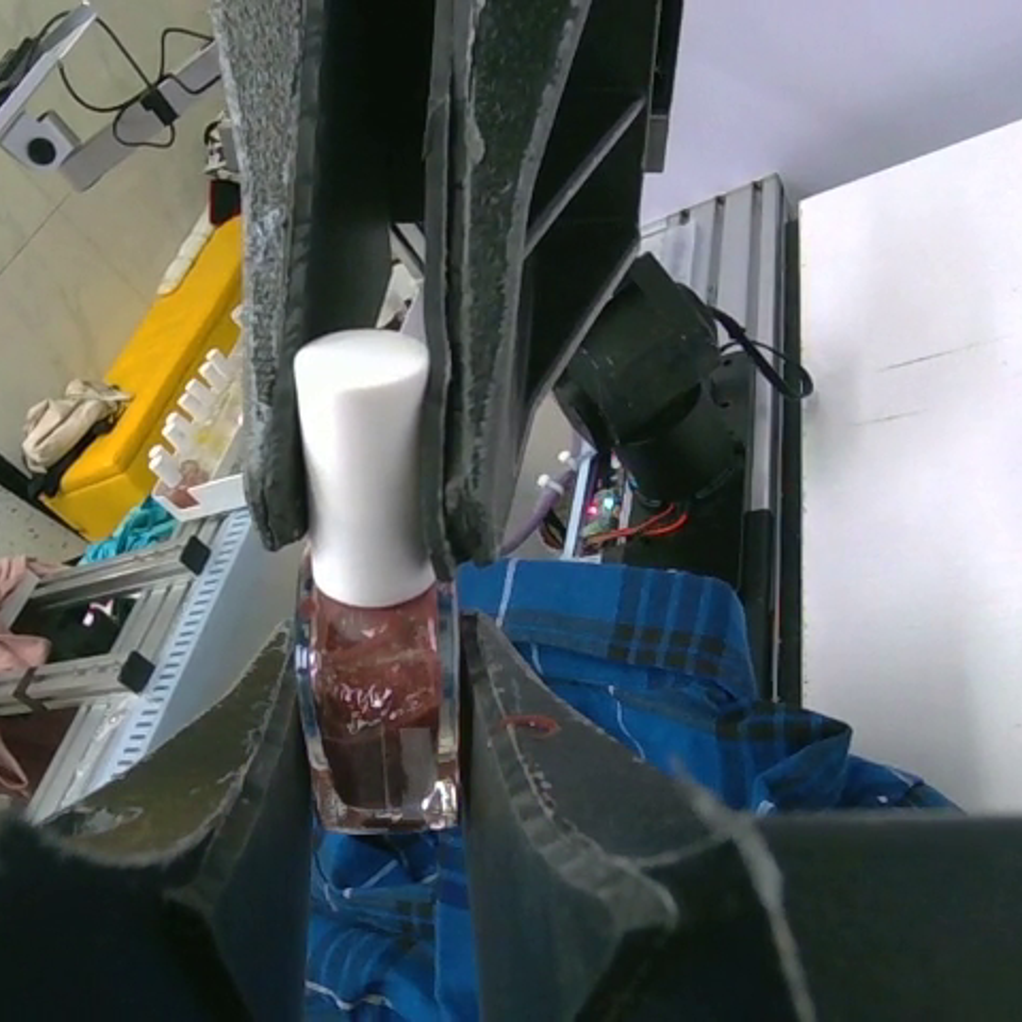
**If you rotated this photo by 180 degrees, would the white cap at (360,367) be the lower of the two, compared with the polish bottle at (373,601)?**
yes

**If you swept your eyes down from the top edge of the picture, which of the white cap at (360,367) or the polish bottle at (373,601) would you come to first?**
the white cap

